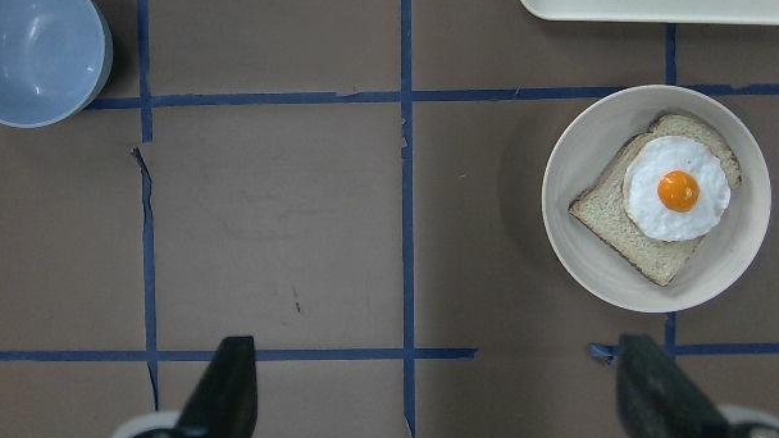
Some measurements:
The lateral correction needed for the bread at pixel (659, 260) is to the right.
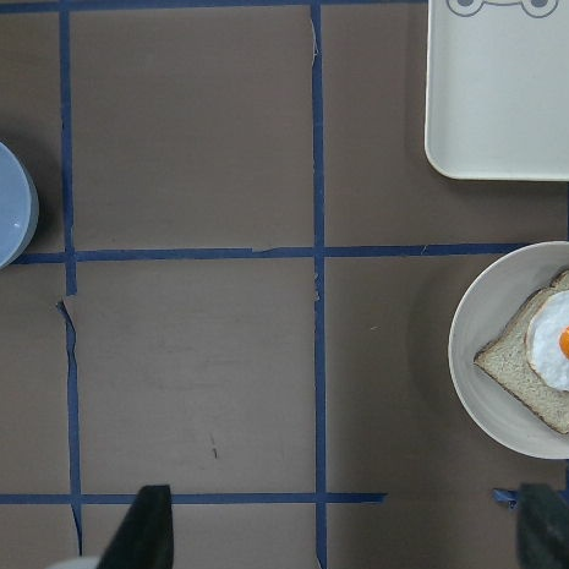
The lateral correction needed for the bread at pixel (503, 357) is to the right.
